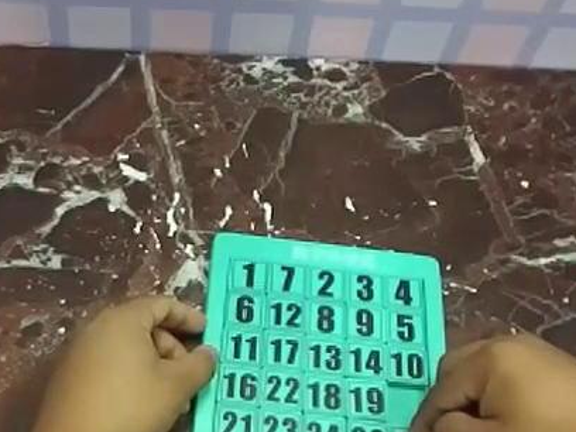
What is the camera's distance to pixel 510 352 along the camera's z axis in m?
0.456

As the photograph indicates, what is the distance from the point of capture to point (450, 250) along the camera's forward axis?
25.29 inches

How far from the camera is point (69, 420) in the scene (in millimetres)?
420

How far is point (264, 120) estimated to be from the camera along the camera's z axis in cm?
70.0

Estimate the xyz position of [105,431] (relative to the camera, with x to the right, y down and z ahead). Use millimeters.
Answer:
(-108, 128, 423)

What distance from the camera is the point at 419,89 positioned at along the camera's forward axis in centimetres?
75.3

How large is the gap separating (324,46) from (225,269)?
11.25 inches

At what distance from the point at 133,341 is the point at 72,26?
14.84 inches

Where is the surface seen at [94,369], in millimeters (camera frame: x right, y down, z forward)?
(-120, 94, 443)

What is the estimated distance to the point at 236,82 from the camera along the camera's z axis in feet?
2.367

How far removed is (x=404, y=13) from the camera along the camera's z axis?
743 millimetres

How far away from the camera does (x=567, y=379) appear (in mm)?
441

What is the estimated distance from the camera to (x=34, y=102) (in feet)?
2.194

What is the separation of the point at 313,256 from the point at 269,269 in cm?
3.8

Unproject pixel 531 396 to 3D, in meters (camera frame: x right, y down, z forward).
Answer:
(0.140, 0.105, 0.436)
